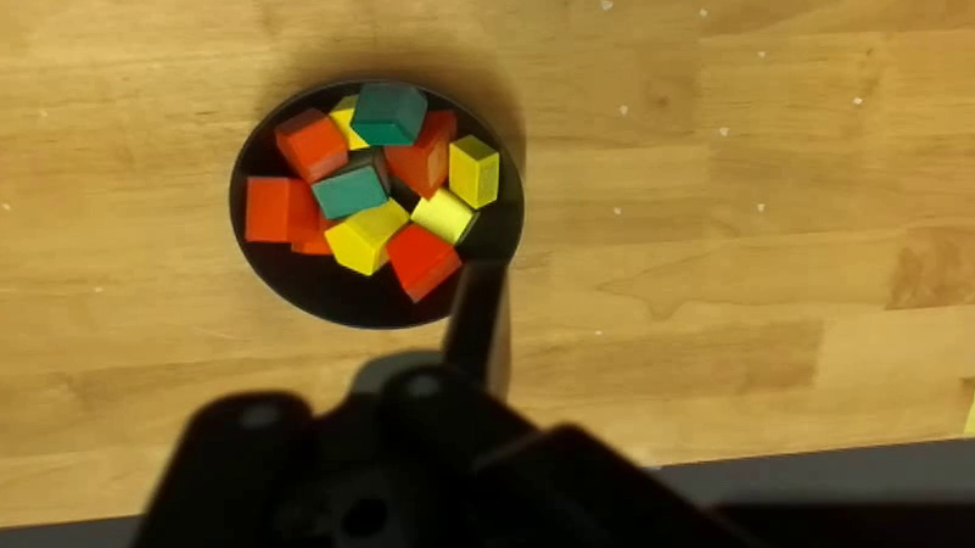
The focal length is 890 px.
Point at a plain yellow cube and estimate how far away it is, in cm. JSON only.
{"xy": [472, 157], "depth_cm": 54.5}
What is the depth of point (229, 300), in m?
0.62
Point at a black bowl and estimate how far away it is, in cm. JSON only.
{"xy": [358, 300], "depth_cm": 58.5}
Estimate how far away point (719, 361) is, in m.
0.71
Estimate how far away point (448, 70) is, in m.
0.56
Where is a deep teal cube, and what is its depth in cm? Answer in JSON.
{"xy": [391, 102], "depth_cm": 53.4}
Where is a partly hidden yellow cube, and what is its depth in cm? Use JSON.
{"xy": [358, 236], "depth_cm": 55.7}
